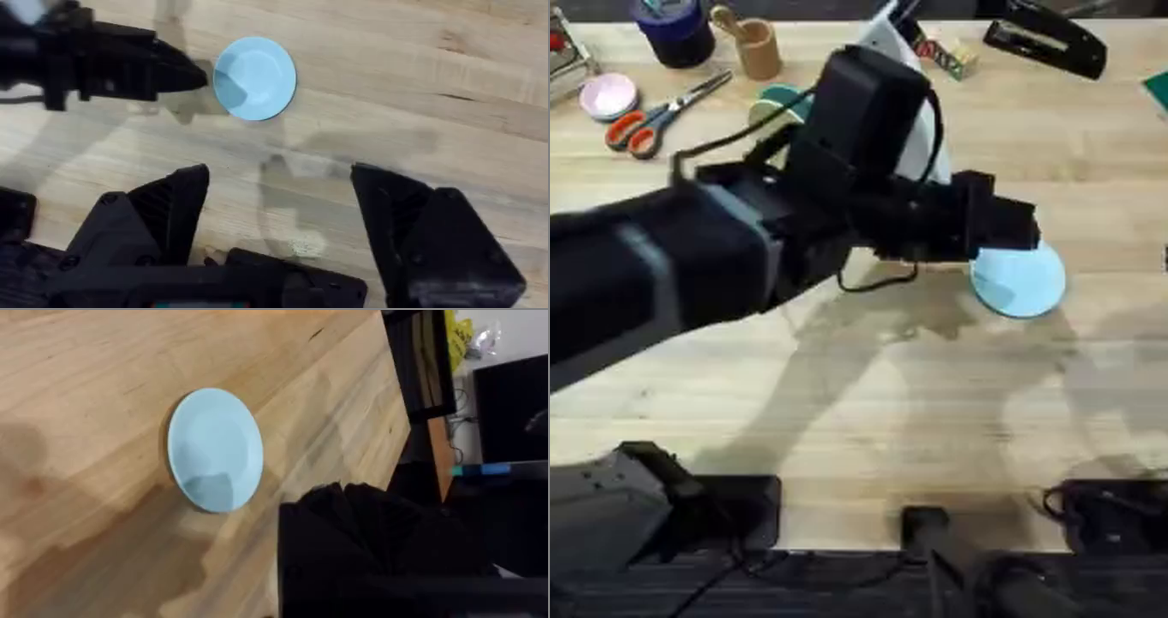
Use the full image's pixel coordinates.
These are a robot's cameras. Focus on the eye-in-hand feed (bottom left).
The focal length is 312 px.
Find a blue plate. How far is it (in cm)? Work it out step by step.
Position in the image: (214, 449)
Edges: (215, 389), (215, 512)
Size in the image = 512 - 389 = 123 px
Actual size ≈ 11.3 cm
Depth = focal length * actual size / size in the image = 312 * 11.3 / 123 = 28.7 cm
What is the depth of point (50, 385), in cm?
19.4
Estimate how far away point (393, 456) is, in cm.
69.8
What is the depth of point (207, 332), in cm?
30.0
